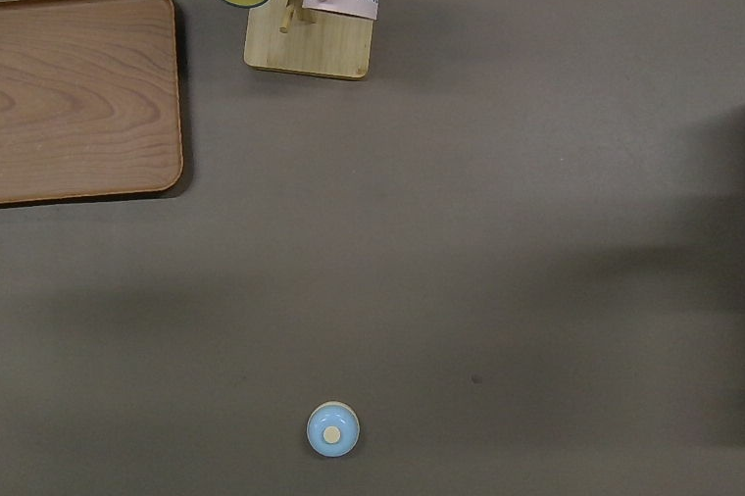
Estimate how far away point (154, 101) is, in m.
0.855
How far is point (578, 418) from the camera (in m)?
0.837
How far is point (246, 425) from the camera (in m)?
0.832
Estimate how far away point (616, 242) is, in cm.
85.2
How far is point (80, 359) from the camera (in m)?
0.836
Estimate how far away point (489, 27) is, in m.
0.878
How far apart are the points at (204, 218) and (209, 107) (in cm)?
14.6
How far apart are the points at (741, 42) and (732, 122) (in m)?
0.108
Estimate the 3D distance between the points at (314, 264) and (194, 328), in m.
0.171
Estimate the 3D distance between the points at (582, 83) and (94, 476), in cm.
79.3
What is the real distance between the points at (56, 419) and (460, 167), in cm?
59.3
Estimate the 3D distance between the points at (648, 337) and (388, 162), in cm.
39.6
